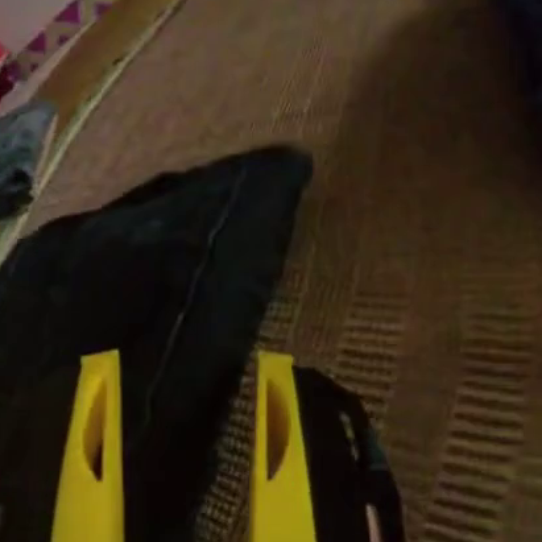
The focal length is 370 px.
What's the camera depth reading for the surface at x=12, y=195? (Unit: mm) 552 millimeters
How much distance separates the camera from the surface at x=4, y=60? (Unit: mm) 1935 millimeters
Pick the farther one: the surface at x=423, y=532 or the surface at x=323, y=201. The surface at x=323, y=201
depth of the surface at x=4, y=181
(Unit: mm) 558 millimeters
Please estimate how far the surface at x=12, y=195 lies from the surface at x=315, y=244. (Unit: mm) 570 millimeters
